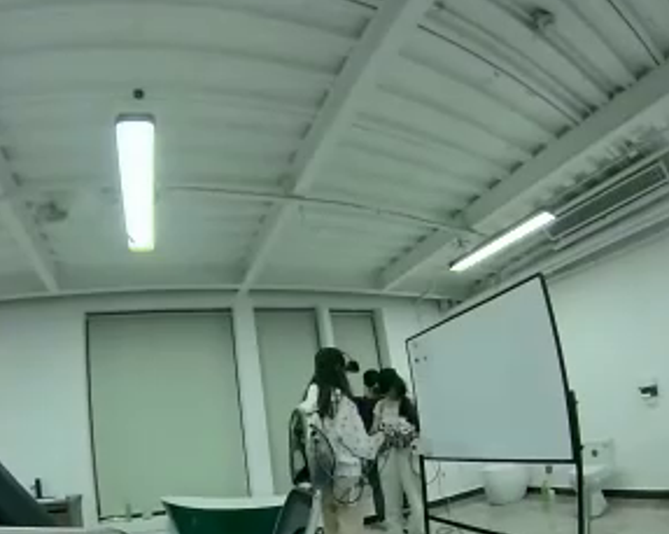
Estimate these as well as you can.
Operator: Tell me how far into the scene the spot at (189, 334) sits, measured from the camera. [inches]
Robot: 164.6 inches
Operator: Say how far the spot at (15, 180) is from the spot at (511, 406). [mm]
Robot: 3947 millimeters
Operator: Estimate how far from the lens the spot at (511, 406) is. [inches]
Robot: 82.3 inches
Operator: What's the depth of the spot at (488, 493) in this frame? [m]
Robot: 4.276 meters
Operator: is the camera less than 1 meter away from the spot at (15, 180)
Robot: no
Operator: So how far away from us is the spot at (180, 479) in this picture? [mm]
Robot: 3349 millimeters
